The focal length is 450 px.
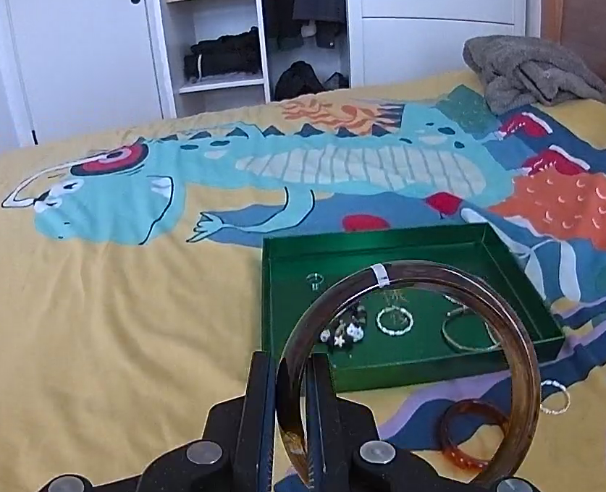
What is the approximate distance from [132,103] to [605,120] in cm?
215.8

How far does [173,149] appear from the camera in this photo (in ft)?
3.128

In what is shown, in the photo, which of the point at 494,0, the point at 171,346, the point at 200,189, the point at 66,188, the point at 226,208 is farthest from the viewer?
the point at 494,0

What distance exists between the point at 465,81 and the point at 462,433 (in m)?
1.086

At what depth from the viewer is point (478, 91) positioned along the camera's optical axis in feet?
3.521

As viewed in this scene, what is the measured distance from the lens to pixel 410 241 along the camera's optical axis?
0.569 metres

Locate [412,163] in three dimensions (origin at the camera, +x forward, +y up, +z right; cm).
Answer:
(79.6, 15.1, 20.2)

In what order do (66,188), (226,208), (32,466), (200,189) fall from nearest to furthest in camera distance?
(32,466)
(226,208)
(200,189)
(66,188)

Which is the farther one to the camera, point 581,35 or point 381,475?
point 581,35

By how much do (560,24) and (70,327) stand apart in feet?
5.266

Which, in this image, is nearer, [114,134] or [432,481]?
[432,481]

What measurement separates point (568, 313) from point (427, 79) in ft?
3.470

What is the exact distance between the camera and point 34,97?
82.92 inches

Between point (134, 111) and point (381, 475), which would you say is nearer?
point (381, 475)

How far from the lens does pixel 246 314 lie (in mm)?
488

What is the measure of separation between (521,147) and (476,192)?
0.682 feet

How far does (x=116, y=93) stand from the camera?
213.7 centimetres

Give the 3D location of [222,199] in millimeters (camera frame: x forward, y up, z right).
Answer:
(725, 77, -132)

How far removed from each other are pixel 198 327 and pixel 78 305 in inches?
6.74

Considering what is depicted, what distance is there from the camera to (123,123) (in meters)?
2.223

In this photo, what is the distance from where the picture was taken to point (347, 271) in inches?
21.31

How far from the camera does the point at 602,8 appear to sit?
0.947m

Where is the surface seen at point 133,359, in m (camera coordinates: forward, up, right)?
(0.433, -0.120, -0.177)
